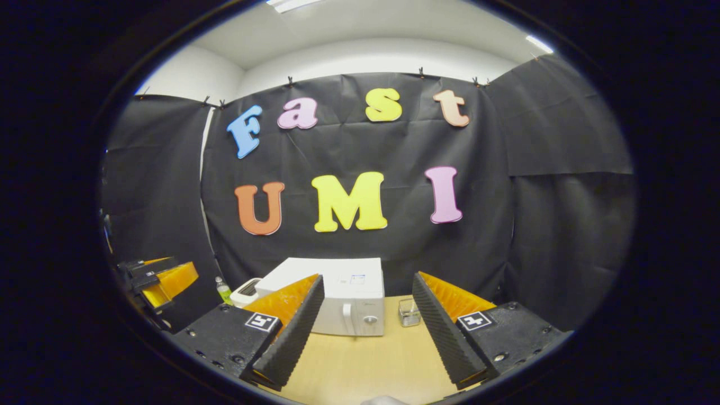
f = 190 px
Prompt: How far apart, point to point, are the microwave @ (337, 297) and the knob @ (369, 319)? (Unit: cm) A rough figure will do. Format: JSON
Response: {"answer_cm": 13}

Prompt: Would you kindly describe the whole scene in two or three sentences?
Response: A fisheye view shows a light wooden table in front of black fabric, with large colourful letters spelling "Fast UMI" hung on it. A white appliance and a few smaller items sit on the table, and the two jaws of a gripper reach in from the lower edge. Another black and orange gripper-like device is partly visible on the left.

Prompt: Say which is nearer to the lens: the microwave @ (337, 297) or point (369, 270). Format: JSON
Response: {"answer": "microwave @ (337, 297)"}

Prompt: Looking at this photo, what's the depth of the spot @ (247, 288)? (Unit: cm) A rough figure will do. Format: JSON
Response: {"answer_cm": 56}

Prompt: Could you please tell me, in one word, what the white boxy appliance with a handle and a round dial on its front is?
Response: Microwave

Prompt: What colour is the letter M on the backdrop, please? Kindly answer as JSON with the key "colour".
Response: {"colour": "yellow"}

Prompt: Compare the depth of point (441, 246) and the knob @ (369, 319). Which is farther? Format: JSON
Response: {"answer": "point (441, 246)"}

